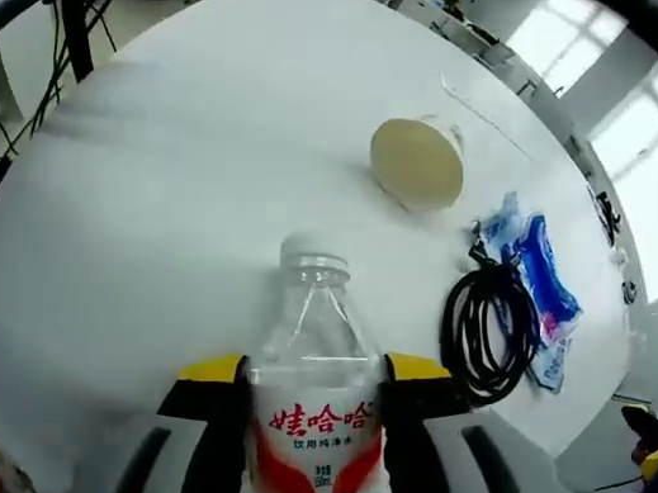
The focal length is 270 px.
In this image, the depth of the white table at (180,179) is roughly 149 millimeters.
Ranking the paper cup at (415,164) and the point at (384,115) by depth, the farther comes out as the point at (384,115).
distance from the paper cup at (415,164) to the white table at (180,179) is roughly 159 millimeters
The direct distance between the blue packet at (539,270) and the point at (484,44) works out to 3660 millimeters.
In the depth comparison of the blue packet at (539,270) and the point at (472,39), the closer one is the blue packet at (539,270).
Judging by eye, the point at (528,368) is 194 millimeters from the camera.
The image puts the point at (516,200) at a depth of 248 millimeters.
